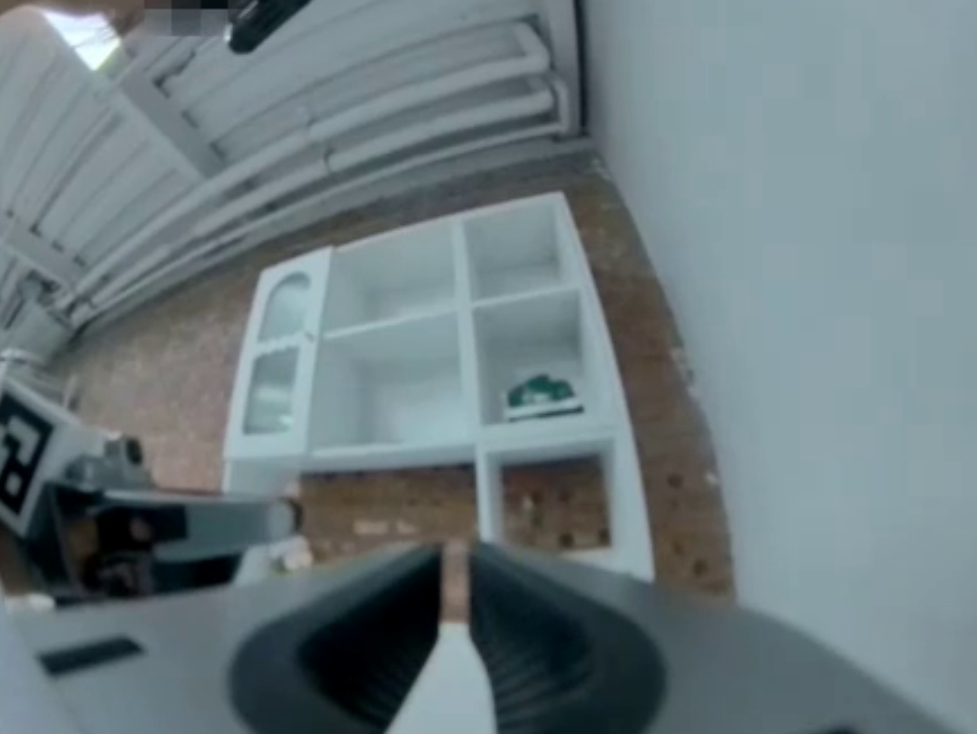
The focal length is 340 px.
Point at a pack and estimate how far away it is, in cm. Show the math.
Location: (544, 400)
Endpoints: (507, 398), (576, 392)
Apparent span = √((576 − 507)² + (398 − 392)²) = 69 px
Real span ≈ 14.4 cm
Depth = focal length × real span ÷ apparent span = 340 × 14.4 ÷ 69 = 71.0 cm
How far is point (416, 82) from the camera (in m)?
1.316
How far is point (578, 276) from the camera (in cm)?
74.8
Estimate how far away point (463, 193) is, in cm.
140.5
